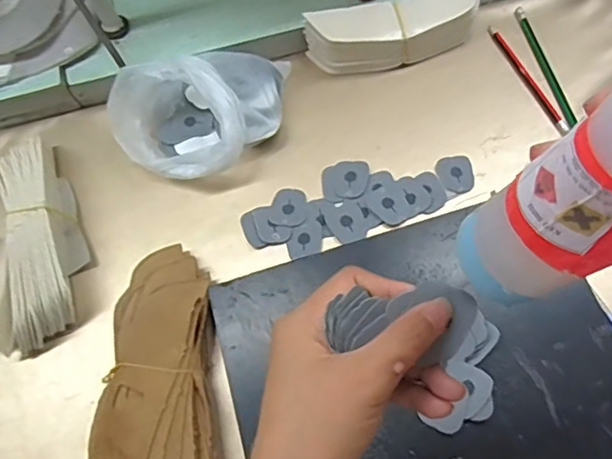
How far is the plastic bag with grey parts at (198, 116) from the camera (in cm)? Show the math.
Edge pixels: (107, 112), (282, 112)
Actual span ≈ 16.2 cm
Apparent span = 282 - 107 = 175 px
Focal length ≈ 560 px
Distance from the camera = focal length · actual span / apparent span = 560 · 16.2 / 175 = 51.8 cm
